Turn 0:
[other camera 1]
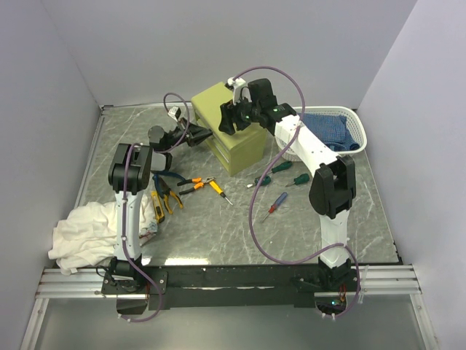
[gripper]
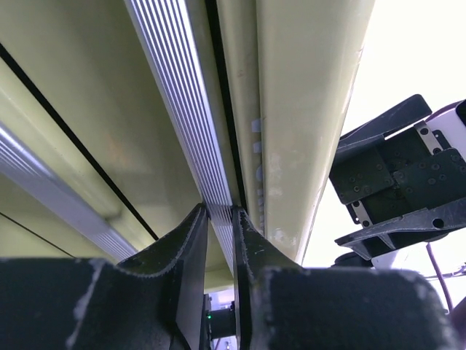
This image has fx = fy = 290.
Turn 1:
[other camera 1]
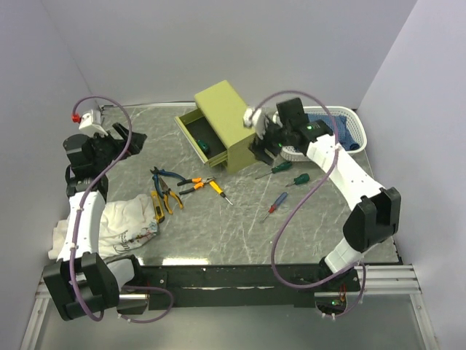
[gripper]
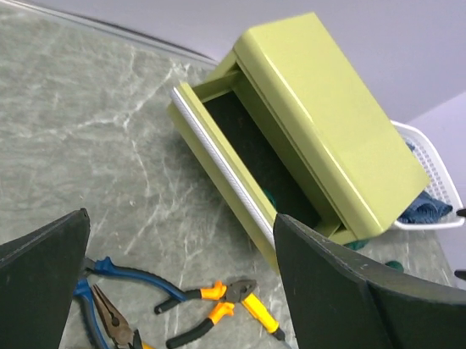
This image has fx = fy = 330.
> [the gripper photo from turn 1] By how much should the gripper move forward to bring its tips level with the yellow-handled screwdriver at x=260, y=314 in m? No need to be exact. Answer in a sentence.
Projected onto the approach axis, the distance from the fingertips to the yellow-handled screwdriver at x=260, y=314 comes to 0.06 metres.
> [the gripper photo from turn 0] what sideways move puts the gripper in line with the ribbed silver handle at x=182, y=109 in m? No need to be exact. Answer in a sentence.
Centering the tool tip on the ribbed silver handle at x=182, y=109 calls for a sideways translation of 0.01 metres to the left.
